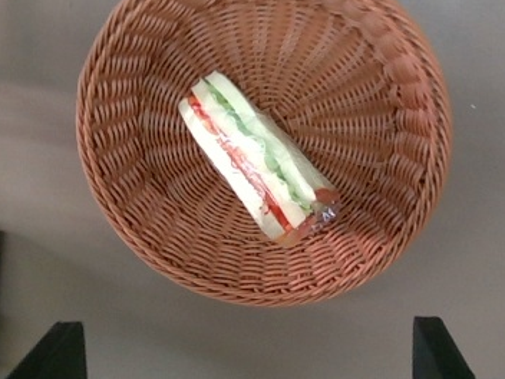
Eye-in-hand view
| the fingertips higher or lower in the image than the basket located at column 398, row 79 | lower |
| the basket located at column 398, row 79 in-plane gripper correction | right 103 mm, up 39 mm |
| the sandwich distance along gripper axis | 242 mm |
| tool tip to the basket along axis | 296 mm |
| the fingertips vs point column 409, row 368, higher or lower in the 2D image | higher |
